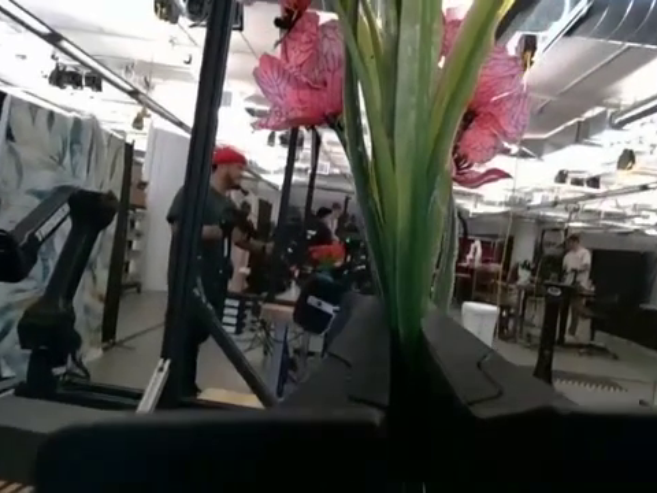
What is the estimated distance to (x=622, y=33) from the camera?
236.9 centimetres

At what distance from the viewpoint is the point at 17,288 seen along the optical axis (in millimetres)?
2745

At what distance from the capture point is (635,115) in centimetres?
395.0

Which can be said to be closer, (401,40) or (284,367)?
(401,40)

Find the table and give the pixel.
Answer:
(560, 292)

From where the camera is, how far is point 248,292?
231.6cm

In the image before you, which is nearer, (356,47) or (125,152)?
(356,47)

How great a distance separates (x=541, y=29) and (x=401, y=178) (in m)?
2.911

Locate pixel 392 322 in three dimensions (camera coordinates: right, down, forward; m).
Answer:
(0.013, 0.015, 0.089)

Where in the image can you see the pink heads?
(305, 74)

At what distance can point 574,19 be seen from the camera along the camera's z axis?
231.1 cm

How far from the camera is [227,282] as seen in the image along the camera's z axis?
2.279m

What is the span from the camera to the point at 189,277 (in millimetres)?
807

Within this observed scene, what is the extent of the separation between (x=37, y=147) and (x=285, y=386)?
2.088m

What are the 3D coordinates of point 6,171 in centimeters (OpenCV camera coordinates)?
(-180.3, -41.8, 252.1)

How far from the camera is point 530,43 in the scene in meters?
2.836

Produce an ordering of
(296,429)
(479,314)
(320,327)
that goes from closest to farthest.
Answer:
(296,429)
(320,327)
(479,314)

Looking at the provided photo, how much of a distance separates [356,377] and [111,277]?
4018 millimetres

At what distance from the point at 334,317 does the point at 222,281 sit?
1845 millimetres
